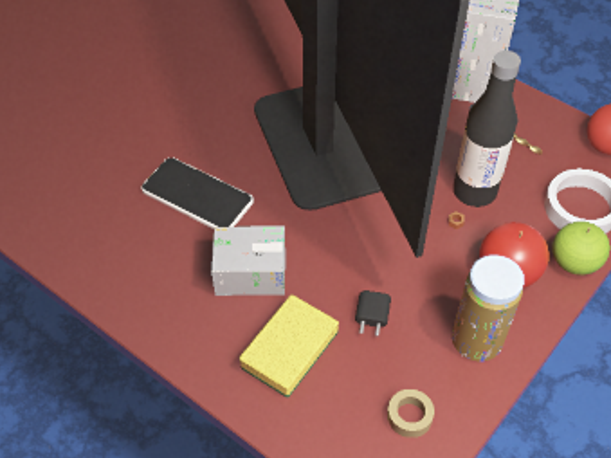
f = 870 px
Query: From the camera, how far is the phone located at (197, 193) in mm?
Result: Approx. 1173 mm
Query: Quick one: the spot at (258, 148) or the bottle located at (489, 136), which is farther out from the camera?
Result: The spot at (258, 148)
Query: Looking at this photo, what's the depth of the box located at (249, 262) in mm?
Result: Approx. 1050 mm
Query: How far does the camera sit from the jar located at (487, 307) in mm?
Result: Approx. 931 mm
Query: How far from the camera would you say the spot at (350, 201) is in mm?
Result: Approx. 1175 mm
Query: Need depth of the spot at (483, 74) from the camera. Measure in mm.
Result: Approx. 1238 mm
